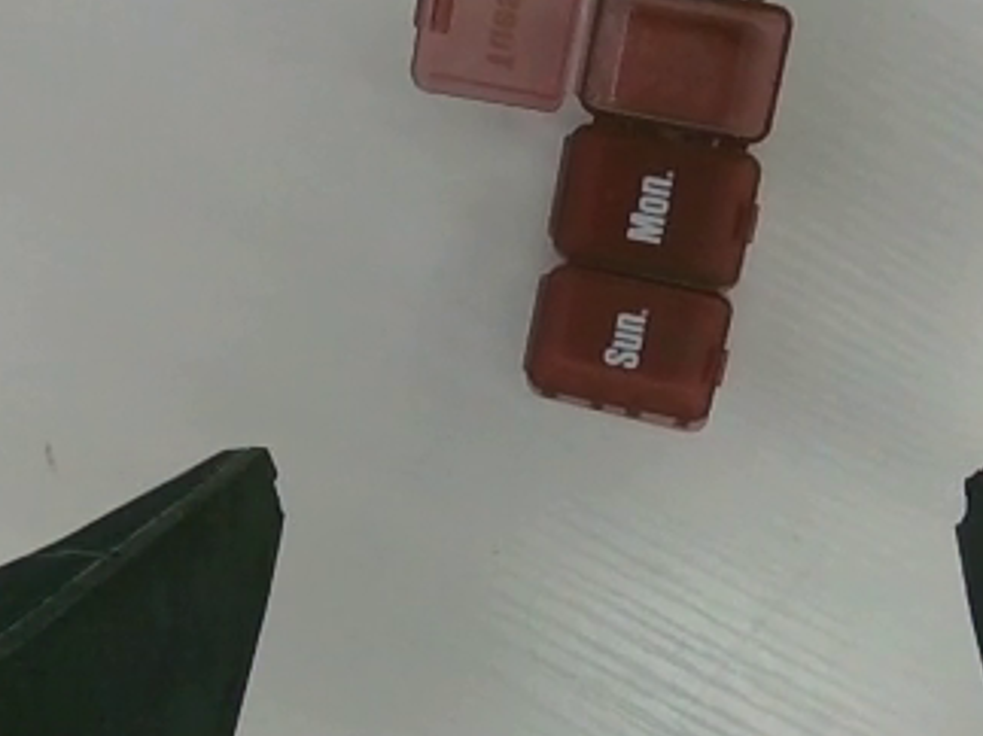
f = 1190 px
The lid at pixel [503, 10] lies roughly 4.1 in from the fingertips.
